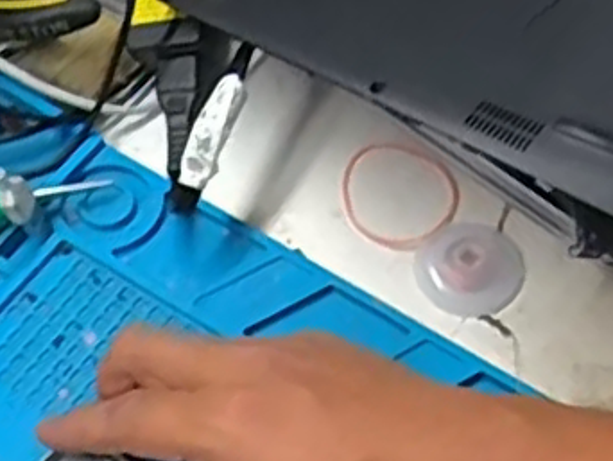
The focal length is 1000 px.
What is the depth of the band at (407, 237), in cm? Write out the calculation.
Edge pixels: (338, 197), (461, 197)
Physical span ≈ 5.5 cm
Apparent span = 461 - 338 = 123 px
Depth = focal length · physical span / apparent span = 1000 · 5.5 / 123 = 44.7 cm
